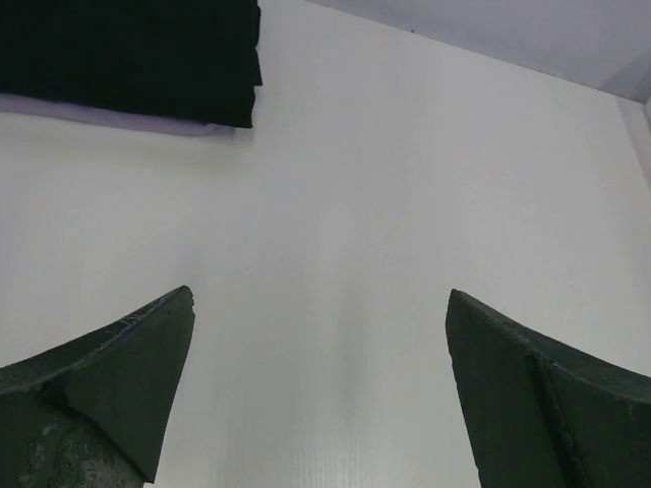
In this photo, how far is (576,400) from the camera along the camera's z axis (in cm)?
7.4

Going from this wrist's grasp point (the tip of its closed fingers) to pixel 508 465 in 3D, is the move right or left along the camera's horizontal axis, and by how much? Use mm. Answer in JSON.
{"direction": "right", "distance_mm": 44}

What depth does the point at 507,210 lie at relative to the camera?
50.1 centimetres

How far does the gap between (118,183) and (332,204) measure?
193 millimetres

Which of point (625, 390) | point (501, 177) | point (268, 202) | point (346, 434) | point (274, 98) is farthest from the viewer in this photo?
point (501, 177)

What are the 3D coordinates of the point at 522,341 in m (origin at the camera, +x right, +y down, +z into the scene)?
(0.044, 0.022, 0.098)

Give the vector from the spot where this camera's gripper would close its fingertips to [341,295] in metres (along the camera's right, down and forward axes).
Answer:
(0.016, 0.027, 0.244)

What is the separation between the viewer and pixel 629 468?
0.062 m

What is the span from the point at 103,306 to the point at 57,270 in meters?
0.045

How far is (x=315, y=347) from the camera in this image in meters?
0.365

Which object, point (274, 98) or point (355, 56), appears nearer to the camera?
point (274, 98)

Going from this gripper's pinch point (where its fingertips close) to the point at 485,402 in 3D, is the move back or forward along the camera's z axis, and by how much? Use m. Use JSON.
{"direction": "back", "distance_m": 0.036}

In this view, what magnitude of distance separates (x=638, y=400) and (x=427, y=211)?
0.410m

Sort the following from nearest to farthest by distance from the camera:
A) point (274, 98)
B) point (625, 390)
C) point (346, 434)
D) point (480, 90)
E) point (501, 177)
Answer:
point (625, 390) < point (346, 434) < point (274, 98) < point (501, 177) < point (480, 90)

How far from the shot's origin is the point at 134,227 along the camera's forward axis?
363mm

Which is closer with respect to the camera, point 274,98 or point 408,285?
point 408,285

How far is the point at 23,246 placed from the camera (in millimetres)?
330

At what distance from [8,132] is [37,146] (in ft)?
0.084

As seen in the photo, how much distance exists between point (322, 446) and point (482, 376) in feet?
0.830

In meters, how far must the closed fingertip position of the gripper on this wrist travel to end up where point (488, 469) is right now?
0.070

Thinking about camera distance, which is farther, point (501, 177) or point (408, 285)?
point (501, 177)

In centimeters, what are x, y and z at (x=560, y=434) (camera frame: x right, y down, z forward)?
(4.2, 3.4, 7.8)

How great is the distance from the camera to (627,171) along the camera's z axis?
0.608 meters

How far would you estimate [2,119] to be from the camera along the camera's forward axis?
0.368m

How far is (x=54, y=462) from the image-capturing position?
70 mm

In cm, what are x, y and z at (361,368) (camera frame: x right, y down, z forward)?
(3.0, 10.5, 36.9)

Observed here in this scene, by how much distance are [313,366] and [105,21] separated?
1.138 feet
